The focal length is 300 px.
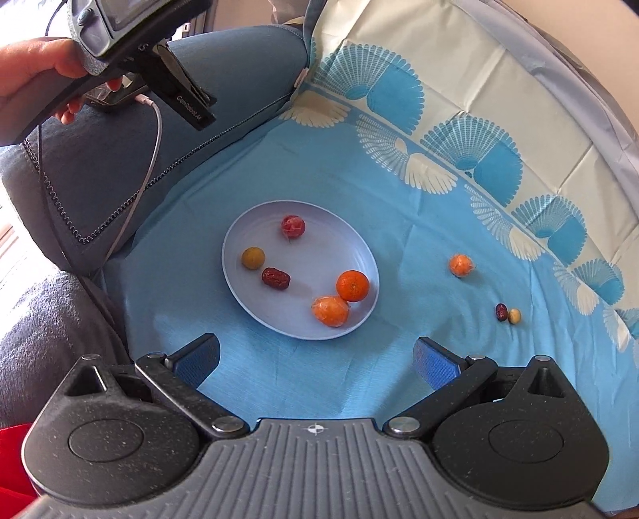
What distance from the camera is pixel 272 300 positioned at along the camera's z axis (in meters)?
0.33

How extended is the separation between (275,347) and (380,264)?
19.7cm

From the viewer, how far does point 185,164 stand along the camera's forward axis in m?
0.37

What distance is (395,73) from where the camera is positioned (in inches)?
20.87

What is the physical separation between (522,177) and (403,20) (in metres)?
0.45

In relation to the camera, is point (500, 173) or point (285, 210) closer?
point (285, 210)

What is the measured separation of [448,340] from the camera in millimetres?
379

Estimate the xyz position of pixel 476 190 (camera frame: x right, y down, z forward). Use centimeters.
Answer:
(37.8, -18.3, 62.4)

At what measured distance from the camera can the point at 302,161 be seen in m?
0.49

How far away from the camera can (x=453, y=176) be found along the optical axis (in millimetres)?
621

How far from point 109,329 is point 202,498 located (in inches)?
10.91

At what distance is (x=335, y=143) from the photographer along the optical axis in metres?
0.56

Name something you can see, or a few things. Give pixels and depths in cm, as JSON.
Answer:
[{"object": "cloth-covered backrest", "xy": [499, 100], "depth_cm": 48.8}, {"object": "yellow fruit", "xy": [253, 258], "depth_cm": 33.2}, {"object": "red fruit", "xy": [292, 226], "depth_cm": 37.3}, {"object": "pale blue plate", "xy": [244, 224], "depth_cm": 35.4}, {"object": "dark date", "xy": [274, 278], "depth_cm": 32.8}, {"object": "small pale fruit", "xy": [514, 316], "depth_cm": 43.5}]

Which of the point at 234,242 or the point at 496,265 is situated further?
the point at 496,265

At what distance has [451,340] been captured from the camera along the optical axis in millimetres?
380

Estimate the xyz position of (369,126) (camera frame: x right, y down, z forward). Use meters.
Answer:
(0.118, -0.318, 0.614)

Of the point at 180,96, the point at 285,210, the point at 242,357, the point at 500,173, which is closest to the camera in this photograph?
the point at 180,96

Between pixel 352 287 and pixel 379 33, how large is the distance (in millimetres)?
550
